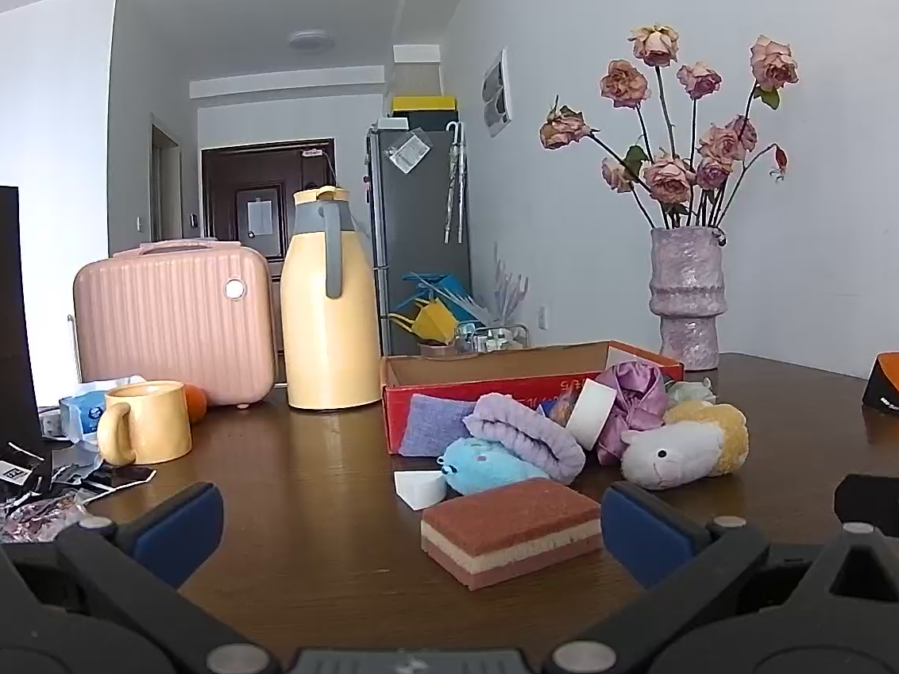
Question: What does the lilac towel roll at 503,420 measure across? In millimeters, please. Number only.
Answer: 40

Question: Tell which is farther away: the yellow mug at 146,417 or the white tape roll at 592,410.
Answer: yellow mug

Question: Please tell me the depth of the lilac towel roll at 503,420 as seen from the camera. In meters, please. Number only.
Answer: 0.475

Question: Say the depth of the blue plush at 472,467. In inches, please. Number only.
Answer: 17.5

